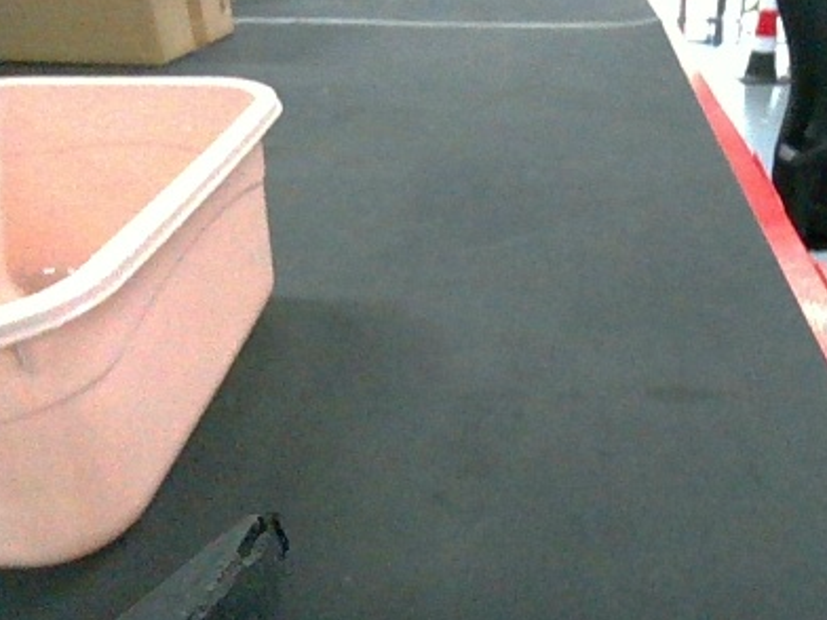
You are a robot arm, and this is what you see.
Q: In gripper-forward terms, how far away is the box from the tips? (in cm)
A: Around 19.0 centimetres.
Q: State whether the box appears left or right of the gripper.
A: Left.
